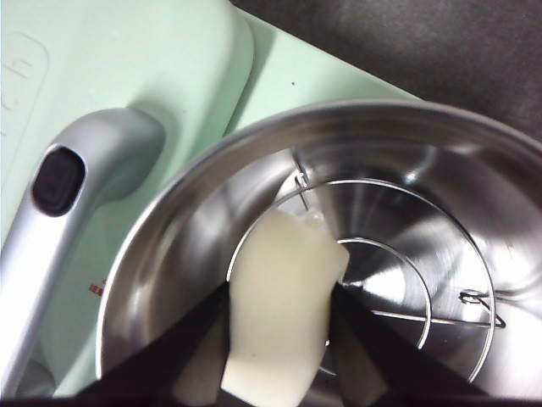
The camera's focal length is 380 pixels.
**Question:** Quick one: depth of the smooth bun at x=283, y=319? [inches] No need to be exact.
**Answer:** I'd say 4 inches.

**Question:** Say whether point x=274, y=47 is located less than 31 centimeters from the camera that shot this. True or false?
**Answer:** true

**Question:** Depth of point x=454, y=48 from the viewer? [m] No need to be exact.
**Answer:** Approximately 0.22 meters.

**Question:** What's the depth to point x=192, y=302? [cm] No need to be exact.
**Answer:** I'd say 14 centimeters.

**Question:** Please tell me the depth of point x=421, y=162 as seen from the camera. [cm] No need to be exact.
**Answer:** 13 centimeters or so.

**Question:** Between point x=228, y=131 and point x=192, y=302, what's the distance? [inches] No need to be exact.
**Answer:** Looks like 3 inches.

